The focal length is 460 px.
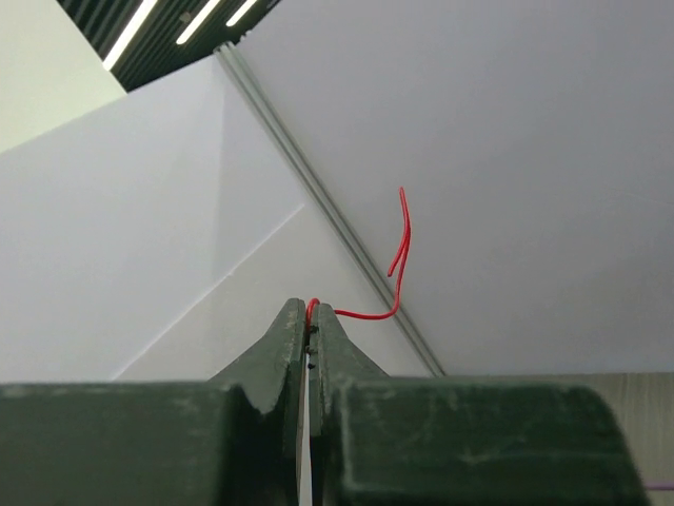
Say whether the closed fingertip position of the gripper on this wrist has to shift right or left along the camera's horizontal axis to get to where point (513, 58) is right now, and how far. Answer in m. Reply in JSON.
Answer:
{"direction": "right", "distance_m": 0.278}

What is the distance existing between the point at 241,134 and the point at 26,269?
485 millimetres

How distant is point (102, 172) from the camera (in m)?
0.725

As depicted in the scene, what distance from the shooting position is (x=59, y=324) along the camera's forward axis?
633 millimetres

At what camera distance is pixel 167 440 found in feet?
0.102

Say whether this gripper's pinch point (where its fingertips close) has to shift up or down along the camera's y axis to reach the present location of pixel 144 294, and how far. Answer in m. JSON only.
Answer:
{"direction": "down", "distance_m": 0.049}

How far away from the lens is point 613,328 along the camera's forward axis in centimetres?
87.6

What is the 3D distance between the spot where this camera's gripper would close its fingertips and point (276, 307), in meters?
0.765

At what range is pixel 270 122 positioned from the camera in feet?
3.174

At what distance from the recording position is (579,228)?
0.802m

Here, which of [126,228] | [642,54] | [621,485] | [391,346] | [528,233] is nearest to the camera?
[621,485]

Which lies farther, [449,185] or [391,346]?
[391,346]

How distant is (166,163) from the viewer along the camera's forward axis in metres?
0.808

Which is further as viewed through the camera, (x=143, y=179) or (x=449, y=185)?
(x=449, y=185)

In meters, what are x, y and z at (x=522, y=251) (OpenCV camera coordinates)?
(0.351, -0.003, 0.881)

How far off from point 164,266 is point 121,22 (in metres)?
2.162

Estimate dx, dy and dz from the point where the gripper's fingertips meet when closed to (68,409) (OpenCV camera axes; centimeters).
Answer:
(-0.9, -0.7, -11.7)

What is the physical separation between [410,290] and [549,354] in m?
0.322

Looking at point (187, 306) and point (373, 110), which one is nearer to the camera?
point (187, 306)

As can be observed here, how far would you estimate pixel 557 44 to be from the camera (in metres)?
0.667

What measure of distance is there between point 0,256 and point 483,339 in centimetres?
94.1

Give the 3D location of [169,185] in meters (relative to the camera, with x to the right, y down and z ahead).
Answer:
(-0.302, -0.122, 0.801)

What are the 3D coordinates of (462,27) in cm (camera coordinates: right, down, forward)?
(19.4, -34.8, 71.3)

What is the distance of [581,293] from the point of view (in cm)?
86.9

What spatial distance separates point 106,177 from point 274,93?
0.398 meters

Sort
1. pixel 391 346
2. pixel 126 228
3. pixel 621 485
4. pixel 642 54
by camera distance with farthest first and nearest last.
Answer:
pixel 391 346, pixel 126 228, pixel 642 54, pixel 621 485

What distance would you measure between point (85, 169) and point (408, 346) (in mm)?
818
